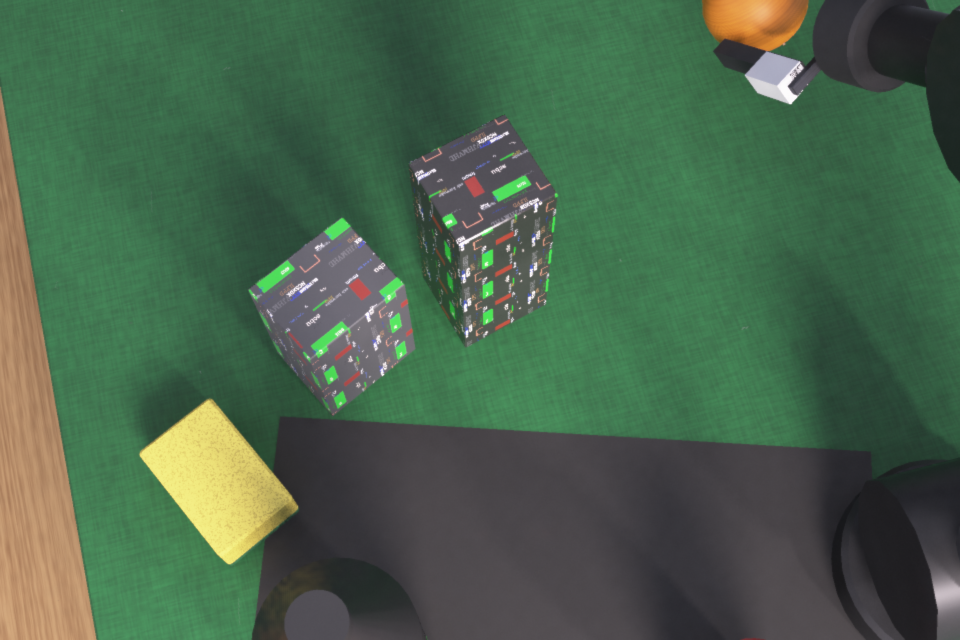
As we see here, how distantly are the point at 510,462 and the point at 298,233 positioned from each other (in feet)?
0.803

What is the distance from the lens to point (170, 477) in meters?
0.898

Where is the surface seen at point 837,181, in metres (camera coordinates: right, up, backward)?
(0.280, 0.109, -1.018)

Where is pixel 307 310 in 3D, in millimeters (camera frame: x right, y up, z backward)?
(-112, 6, -846)

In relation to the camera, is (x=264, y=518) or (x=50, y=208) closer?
(x=264, y=518)

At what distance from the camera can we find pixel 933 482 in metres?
0.790

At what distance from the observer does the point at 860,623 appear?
0.879 meters

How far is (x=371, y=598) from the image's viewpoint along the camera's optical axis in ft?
2.121

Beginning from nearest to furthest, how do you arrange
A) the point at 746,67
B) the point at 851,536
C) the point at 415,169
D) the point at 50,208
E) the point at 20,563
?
the point at 415,169 → the point at 851,536 → the point at 746,67 → the point at 50,208 → the point at 20,563

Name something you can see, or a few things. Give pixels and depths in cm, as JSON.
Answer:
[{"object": "sponge", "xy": [219, 482], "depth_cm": 89.7}]

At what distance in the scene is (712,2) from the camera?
966 mm

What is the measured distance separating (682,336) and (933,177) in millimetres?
243

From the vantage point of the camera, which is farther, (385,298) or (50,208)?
(50,208)

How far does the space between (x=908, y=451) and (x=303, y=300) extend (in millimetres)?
449

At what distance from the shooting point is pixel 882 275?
3.249 ft

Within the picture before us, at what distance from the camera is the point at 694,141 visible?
1.032m

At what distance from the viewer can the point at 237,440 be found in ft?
2.976

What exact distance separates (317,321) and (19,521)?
0.981 metres
